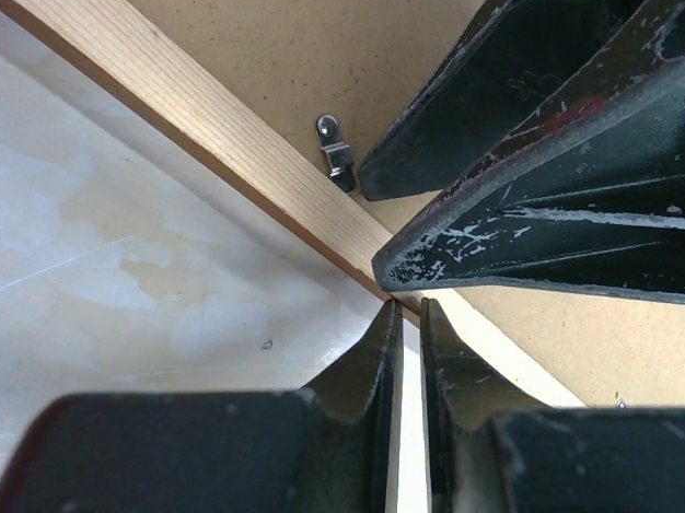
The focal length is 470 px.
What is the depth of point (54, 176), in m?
0.11
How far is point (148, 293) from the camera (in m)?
0.13
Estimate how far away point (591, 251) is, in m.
0.11
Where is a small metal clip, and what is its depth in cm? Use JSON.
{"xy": [334, 146], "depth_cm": 13.5}
